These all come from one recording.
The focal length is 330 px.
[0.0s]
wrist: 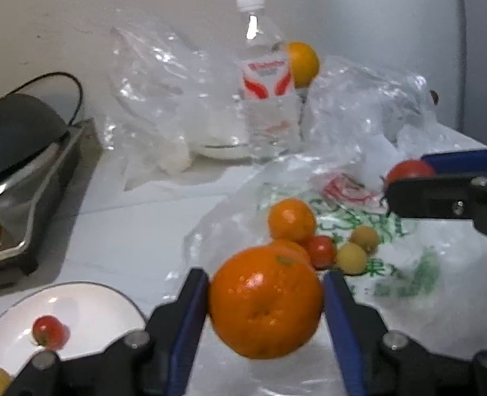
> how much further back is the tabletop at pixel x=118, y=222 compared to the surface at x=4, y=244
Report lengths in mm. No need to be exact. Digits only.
133
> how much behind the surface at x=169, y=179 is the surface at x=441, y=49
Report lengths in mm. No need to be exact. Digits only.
247
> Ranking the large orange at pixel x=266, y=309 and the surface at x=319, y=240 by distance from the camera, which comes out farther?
surface at x=319, y=240
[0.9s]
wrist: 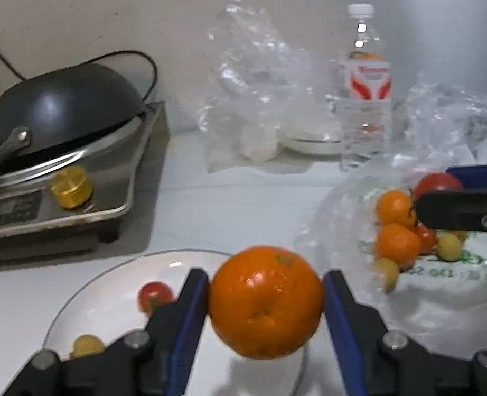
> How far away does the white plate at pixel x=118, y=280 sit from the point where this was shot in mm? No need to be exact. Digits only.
243
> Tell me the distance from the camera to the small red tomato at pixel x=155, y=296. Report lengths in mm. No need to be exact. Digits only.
221
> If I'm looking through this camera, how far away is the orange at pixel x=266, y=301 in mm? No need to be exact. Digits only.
103
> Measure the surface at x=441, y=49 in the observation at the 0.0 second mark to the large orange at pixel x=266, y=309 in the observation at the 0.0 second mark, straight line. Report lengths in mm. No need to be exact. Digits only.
926
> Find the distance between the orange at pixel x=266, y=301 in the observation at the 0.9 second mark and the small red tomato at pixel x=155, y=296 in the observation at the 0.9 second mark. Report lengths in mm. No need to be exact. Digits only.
142
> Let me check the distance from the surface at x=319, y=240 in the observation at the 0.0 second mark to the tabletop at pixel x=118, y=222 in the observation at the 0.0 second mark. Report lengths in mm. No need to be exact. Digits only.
253
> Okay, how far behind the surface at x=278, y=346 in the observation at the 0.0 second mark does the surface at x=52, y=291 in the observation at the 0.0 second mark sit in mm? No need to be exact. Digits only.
133
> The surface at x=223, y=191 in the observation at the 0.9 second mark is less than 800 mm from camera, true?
yes
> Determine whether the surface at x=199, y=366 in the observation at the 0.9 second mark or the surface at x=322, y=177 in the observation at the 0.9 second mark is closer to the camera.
surface at x=199, y=366 in the observation at the 0.9 second mark
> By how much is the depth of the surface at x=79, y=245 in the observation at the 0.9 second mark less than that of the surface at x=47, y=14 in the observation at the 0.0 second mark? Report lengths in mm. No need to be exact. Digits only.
175
